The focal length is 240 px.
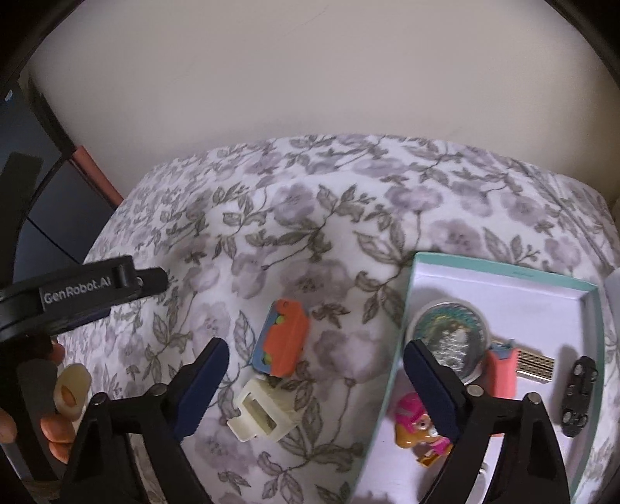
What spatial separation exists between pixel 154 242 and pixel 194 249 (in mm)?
145

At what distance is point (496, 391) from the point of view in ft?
0.355

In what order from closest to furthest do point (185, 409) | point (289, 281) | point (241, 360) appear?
point (185, 409), point (241, 360), point (289, 281)

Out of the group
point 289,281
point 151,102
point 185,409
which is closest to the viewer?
point 185,409

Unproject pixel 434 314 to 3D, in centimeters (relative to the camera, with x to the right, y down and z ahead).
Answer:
(9.1, 3.1, 16.2)

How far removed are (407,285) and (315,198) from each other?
0.534 feet

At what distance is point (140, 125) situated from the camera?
1.746 feet

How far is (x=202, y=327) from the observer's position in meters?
0.252

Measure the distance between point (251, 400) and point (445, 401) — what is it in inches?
6.29

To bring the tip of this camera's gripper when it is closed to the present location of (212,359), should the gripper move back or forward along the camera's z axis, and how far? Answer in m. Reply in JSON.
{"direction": "back", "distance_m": 0.039}

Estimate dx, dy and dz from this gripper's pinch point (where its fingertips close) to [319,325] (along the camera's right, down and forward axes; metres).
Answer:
(0.004, 0.012, 0.089)

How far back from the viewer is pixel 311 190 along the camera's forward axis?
0.307m

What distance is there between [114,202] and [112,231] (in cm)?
103.4

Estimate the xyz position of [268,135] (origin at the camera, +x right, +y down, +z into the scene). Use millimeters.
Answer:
(-100, -301, 452)

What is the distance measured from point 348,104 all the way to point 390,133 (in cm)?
8.9

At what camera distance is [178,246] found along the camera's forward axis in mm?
343

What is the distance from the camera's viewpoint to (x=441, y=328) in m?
0.155

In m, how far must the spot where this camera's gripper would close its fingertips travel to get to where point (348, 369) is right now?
0.081

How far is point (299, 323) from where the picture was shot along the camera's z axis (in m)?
0.205

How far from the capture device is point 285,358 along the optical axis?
0.624 ft

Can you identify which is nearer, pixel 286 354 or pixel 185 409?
pixel 185 409

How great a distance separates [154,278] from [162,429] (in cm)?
11.2

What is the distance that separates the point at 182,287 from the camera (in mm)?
295

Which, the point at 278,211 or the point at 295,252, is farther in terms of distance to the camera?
the point at 278,211

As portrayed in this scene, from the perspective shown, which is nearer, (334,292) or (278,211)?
(334,292)

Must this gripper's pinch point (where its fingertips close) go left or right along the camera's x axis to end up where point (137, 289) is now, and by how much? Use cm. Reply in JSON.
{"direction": "left", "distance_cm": 8.2}

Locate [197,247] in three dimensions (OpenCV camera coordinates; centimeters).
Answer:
(-16.9, -3.7, 31.7)
